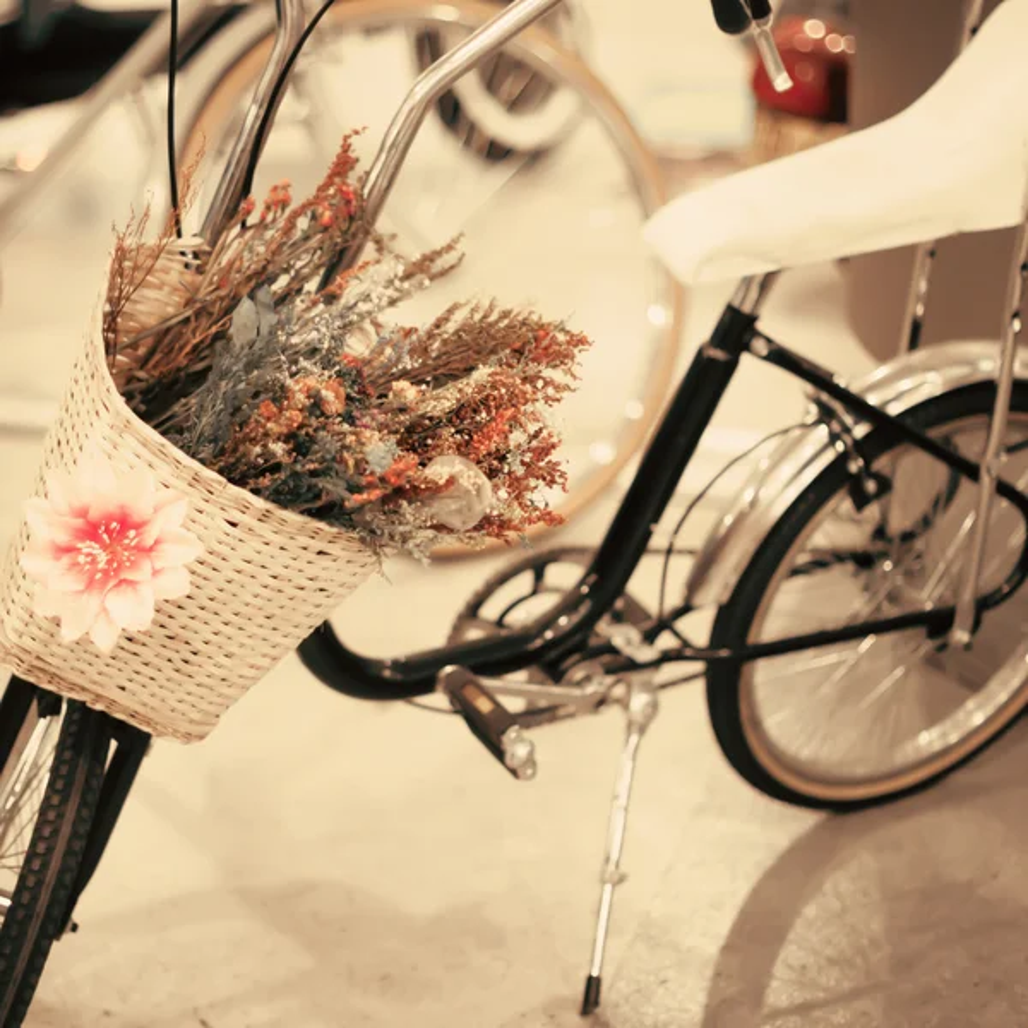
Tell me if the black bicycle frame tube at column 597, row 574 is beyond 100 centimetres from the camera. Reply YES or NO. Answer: YES.
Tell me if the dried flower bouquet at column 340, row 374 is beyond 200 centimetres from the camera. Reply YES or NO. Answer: NO.
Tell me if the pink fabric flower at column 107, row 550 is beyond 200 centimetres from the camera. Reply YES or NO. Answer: NO.
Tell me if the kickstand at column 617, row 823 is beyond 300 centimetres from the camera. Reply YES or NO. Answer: NO.
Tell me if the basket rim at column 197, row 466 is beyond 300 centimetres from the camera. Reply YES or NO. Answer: NO.
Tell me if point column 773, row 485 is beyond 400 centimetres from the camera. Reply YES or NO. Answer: NO.
